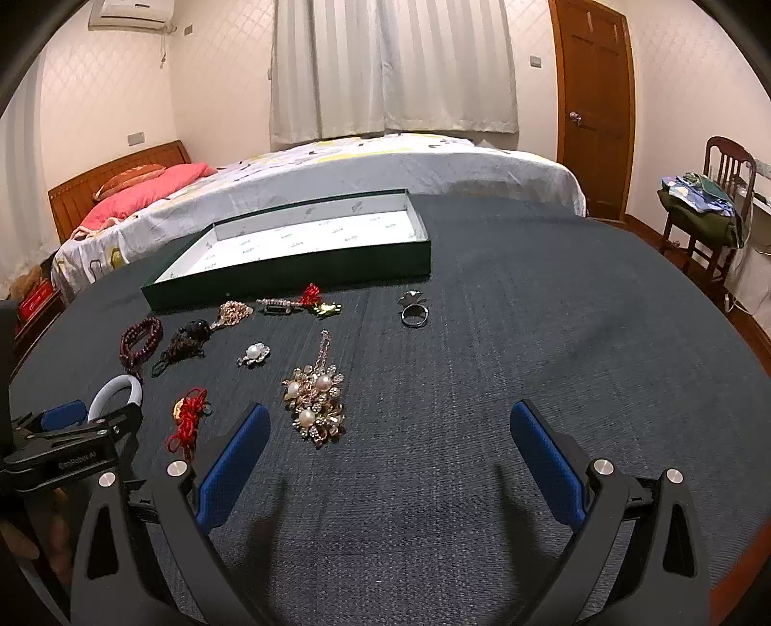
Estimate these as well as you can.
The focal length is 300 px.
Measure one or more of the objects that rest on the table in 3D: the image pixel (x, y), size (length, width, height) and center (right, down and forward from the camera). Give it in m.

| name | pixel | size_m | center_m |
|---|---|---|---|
| pearl flower brooch | [313, 393] | [0.061, 0.035, 0.020] | [-0.041, 0.042, 0.160] |

